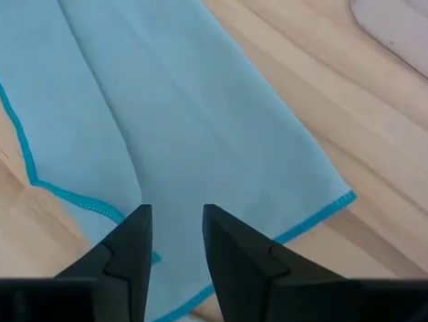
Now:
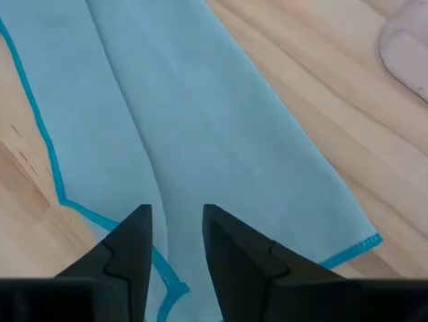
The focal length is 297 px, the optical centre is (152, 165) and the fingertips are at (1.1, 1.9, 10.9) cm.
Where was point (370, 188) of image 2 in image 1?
[340, 145]
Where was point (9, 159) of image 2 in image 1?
out of view
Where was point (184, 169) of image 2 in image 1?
[158, 144]
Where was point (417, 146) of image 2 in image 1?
[388, 101]
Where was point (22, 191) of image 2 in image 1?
out of view
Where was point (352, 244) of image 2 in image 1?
[326, 204]
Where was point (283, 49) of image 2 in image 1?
[251, 9]
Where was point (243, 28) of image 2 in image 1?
out of view
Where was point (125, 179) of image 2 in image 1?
[97, 157]
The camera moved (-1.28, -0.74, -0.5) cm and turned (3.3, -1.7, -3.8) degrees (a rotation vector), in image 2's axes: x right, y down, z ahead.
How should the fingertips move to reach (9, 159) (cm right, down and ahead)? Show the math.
Same point in image 1: out of view, so can't triangulate
Depth by eye ≈ 24.9 cm
Right of the camera = (x − centre x) × depth / focal length = (9 − 152) × 24.9 / 297 = -12.0 cm
Down from the camera = (y − centre y) × depth / focal length = (159 − 165) × 24.9 / 297 = -0.5 cm
Offset = (right, down, depth) − fingertips = (-12.0, -0.5, 24.9) − (1.1, 1.9, 10.9) = (-13.1, -2.4, 14.0) cm
Would closing now pinch that exact spot? no
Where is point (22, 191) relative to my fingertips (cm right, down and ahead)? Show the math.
Same point in image 1: out of view, so can't triangulate
Depth by eye ≈ 24.5 cm
Right of the camera = (x − centre x) × depth / focal length = (22 − 152) × 24.5 / 297 = -10.7 cm
Down from the camera = (y − centre y) × depth / focal length = (191 − 165) × 24.5 / 297 = 2.1 cm
Offset = (right, down, depth) − fingertips = (-10.7, 2.1, 24.5) − (1.1, 1.9, 10.9) = (-11.8, 0.2, 13.6) cm
Would closing now pinch that exact spot? no
